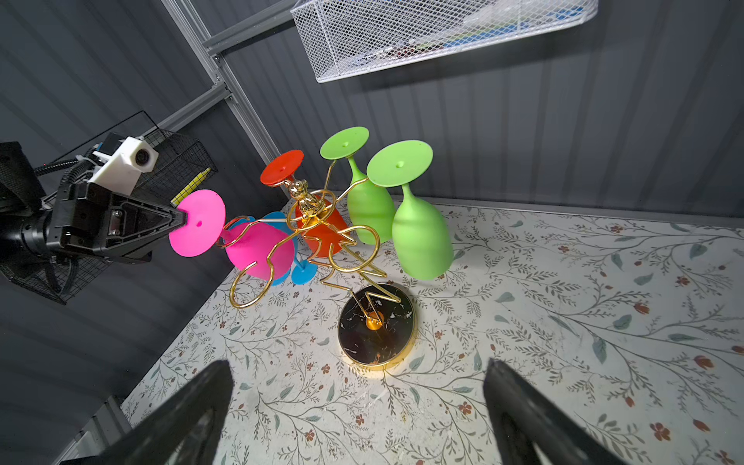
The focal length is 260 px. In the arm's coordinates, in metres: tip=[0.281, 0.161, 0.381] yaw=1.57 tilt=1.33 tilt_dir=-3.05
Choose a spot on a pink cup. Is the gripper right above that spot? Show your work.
Pink cup: at (252, 249)
Where the gripper would land: below the picture
Error right in the picture ≈ -0.190 m
Error up in the picture ≈ 0.218 m
Picture right, in the arm's axes = (cos(yaw), sin(yaw)) = (cos(1.57), sin(1.57)) = (0.001, 1.000)
Picture up, in the arm's axes = (-sin(yaw), cos(yaw)) = (-1.000, 0.001)
Move = error right · picture right + error up · picture up = -0.190 · (0.001, 1.000) + 0.218 · (-1.000, 0.001) = (-0.218, -0.190) m
New position = tip + move = (0.281, 0.161) + (-0.218, -0.190) = (0.063, -0.029) m
Length of the move = √((-0.218)² + (-0.190)²) = 0.289 m
Lined up (within 0.02 m)? 0.289 ≥ 0.02, so no
